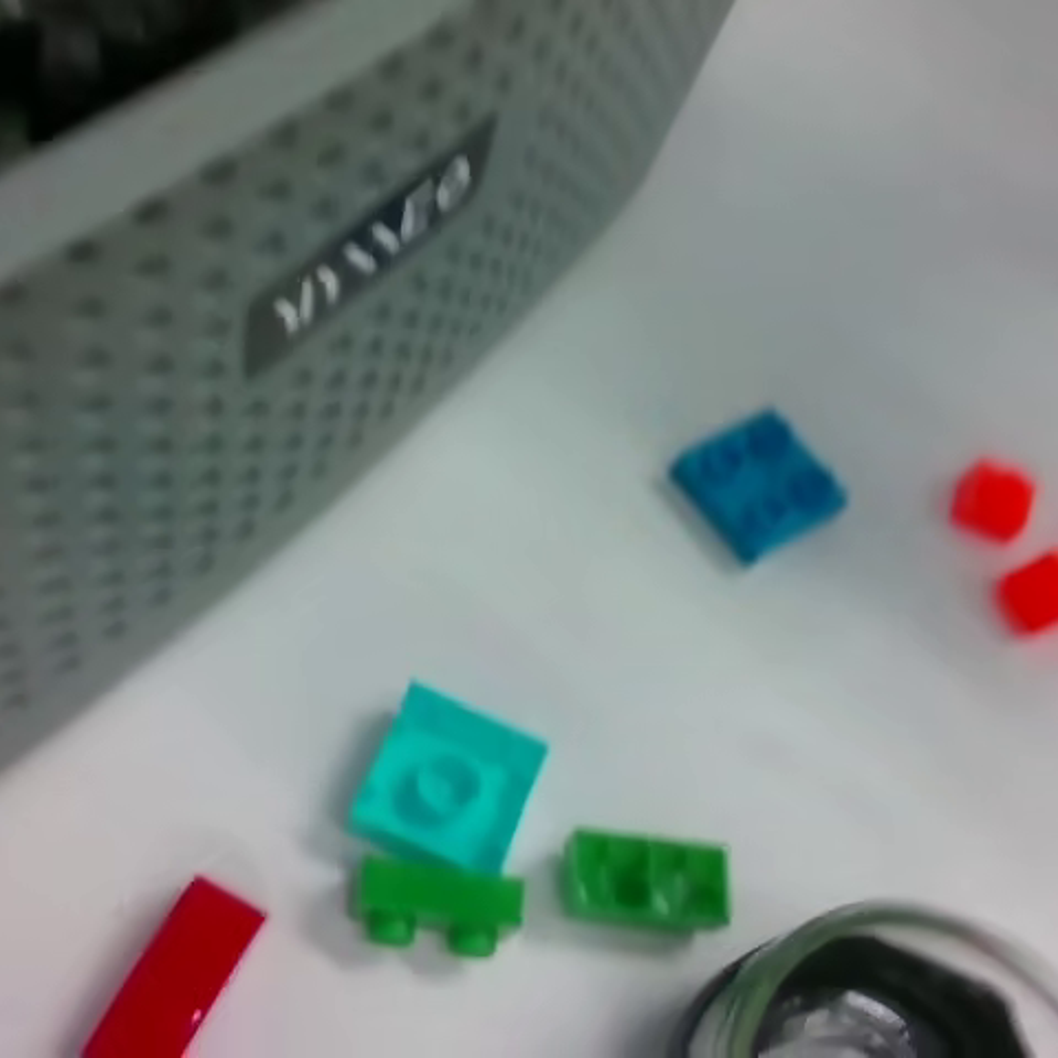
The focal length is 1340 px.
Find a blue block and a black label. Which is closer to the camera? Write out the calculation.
Blue block: pixel (448, 783), depth ≈ 26.7 cm
Black label: pixel (316, 292), depth ≈ 20.7 cm
Compare the depths: 20.7 < 26.7
Answer: black label
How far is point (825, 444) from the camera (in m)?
0.345
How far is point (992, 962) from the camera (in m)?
0.245
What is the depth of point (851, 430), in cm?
34.9
